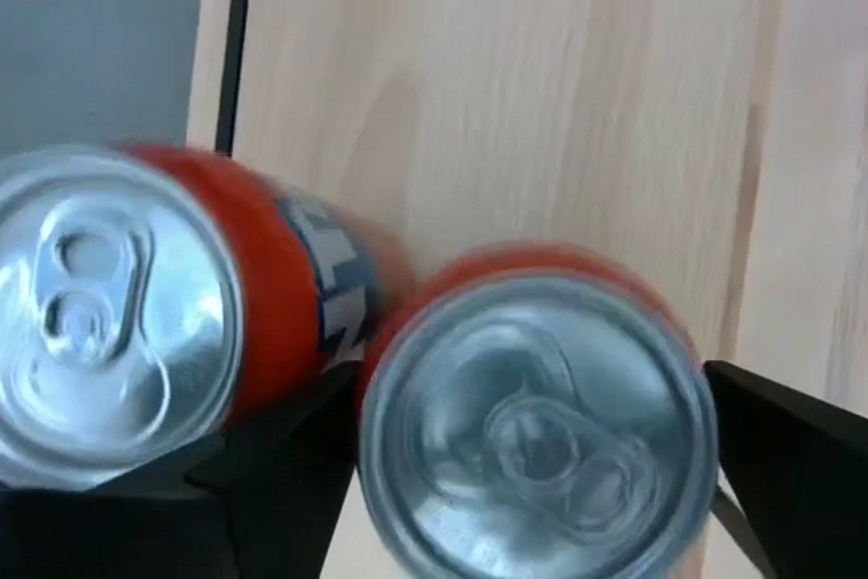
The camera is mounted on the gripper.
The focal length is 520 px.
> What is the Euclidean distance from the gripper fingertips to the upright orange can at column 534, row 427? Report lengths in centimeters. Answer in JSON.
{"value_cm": 2.9}
